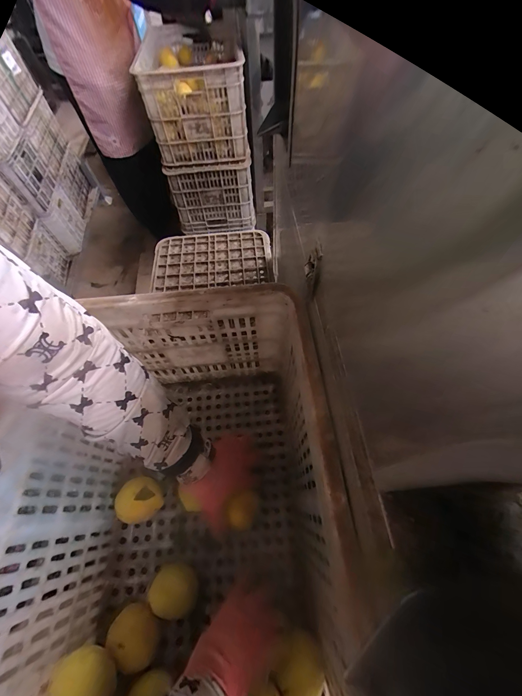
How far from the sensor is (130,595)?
16.79 inches

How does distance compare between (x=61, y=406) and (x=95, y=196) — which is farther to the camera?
(x=95, y=196)

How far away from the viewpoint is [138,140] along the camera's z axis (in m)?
1.099

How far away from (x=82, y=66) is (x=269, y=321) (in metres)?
1.285

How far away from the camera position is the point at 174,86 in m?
0.900

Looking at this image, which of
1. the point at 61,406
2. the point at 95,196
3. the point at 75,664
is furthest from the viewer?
the point at 95,196

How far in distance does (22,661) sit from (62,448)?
0.212m

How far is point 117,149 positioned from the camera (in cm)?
114.7

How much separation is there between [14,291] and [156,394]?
0.156 m

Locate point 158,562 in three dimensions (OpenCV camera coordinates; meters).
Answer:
(-0.168, 0.354, 0.446)

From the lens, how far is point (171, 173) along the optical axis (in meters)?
1.104

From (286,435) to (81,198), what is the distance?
2537mm

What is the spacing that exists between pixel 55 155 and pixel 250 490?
2558 millimetres

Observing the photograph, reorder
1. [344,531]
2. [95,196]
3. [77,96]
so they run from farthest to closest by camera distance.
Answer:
[95,196], [77,96], [344,531]

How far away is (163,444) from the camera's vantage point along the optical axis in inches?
12.42

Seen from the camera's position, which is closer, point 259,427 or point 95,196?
point 259,427

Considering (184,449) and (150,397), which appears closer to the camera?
(150,397)

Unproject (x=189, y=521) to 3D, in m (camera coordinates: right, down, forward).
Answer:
(-0.124, 0.302, 0.472)

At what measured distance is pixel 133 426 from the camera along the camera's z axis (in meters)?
0.291

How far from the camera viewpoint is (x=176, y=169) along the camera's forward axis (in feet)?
3.570

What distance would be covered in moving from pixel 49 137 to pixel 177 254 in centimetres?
195.5

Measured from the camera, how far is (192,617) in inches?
16.32

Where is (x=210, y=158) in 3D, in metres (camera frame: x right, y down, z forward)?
(-0.201, -0.752, 1.072)
